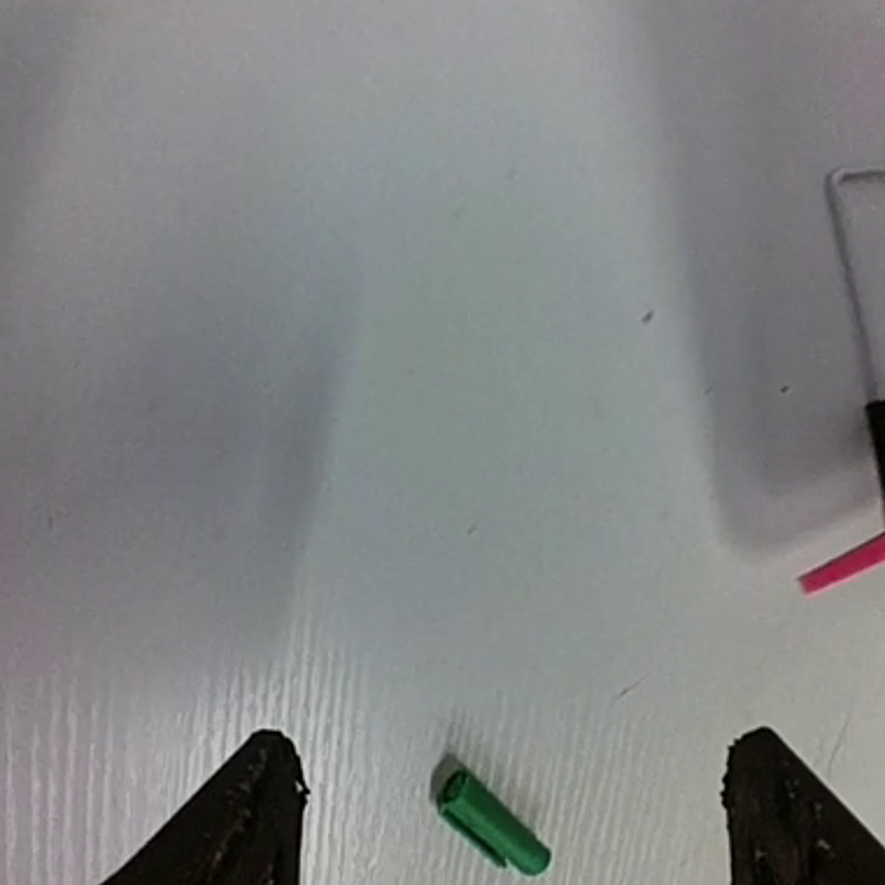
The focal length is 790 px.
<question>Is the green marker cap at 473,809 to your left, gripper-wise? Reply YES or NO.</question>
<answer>YES</answer>
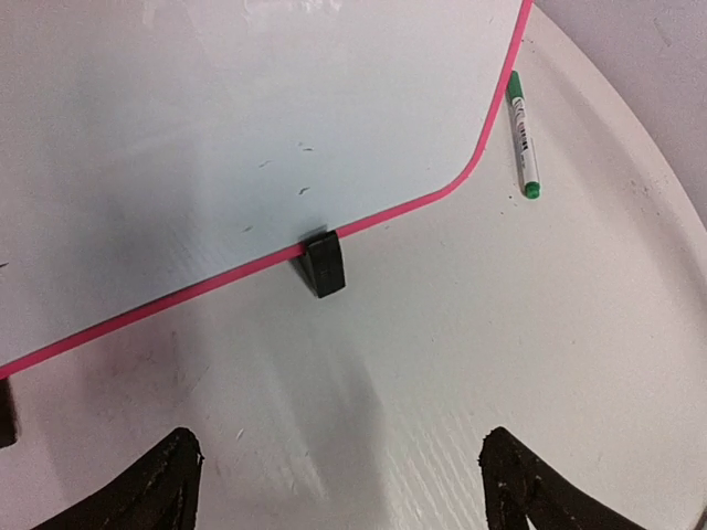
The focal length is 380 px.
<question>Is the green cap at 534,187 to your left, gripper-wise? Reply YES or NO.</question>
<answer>NO</answer>
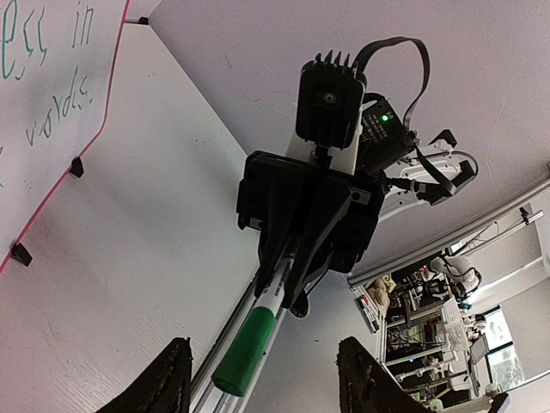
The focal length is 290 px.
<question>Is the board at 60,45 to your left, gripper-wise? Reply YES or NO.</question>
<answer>YES</answer>
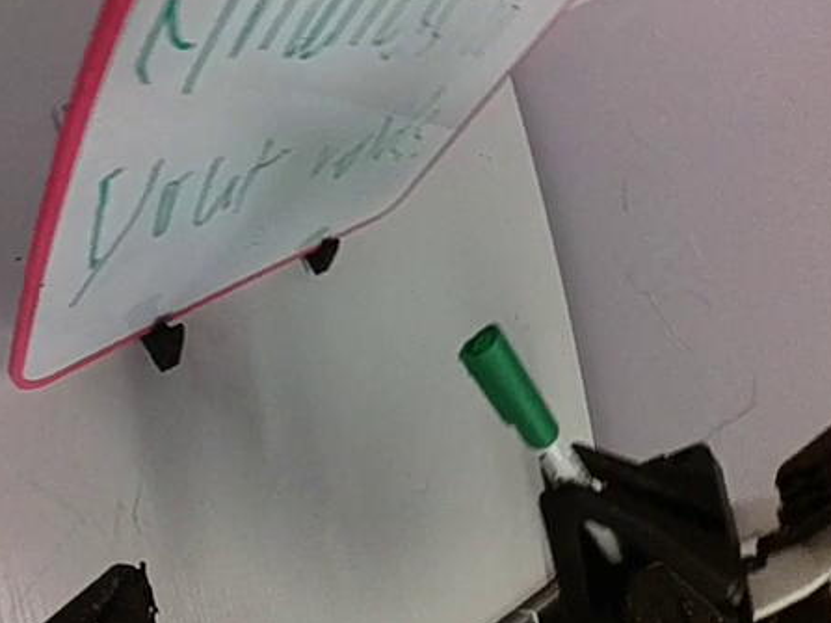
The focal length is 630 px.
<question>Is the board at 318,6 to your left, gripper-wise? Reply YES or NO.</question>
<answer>YES</answer>
